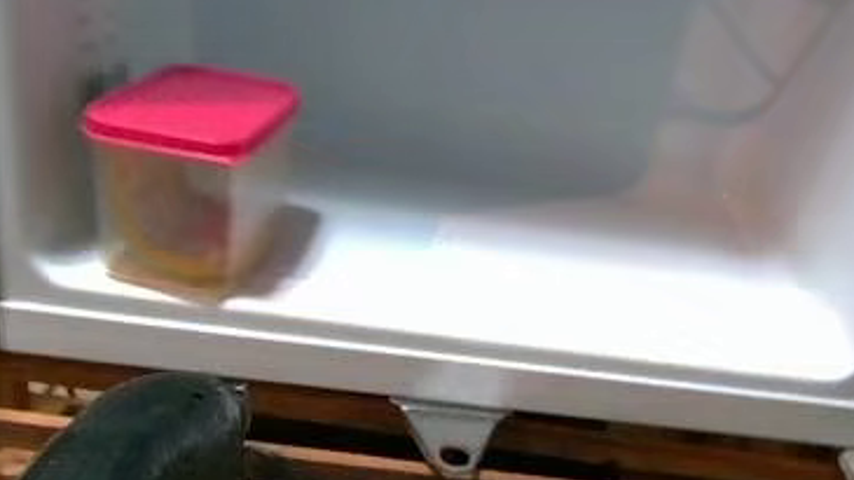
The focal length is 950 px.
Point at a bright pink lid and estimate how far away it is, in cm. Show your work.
Position in the image: (188, 108)
Opposite edges: (101, 97), (279, 124)
Span in pixels = sqrt((279 - 101)^2 + (124 - 97)^2) = 180 px
Actual span: about 7.0 cm
Distance = focal length * actual span / span in pixels = 950 * 7.0 / 180 = 36.9 cm
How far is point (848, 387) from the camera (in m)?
0.412
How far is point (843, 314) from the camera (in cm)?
43.4
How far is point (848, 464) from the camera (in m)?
0.420
